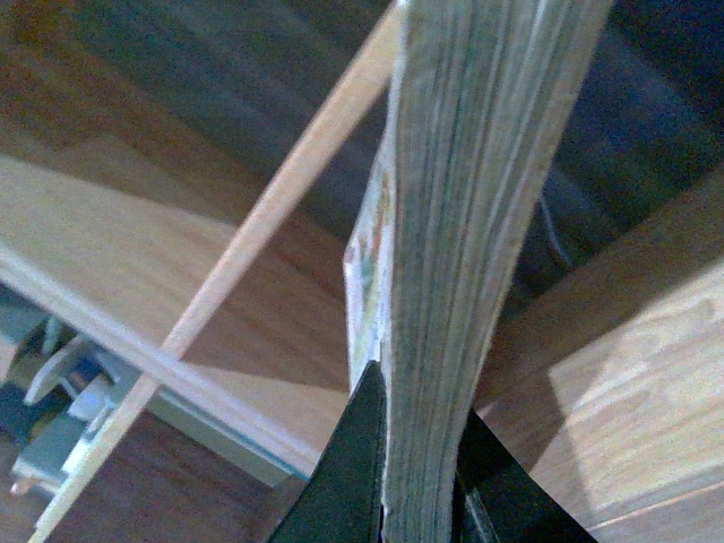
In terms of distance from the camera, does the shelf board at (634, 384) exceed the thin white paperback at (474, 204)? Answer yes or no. Yes
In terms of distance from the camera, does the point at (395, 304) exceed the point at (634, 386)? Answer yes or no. No
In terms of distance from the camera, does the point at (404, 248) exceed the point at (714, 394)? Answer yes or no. No
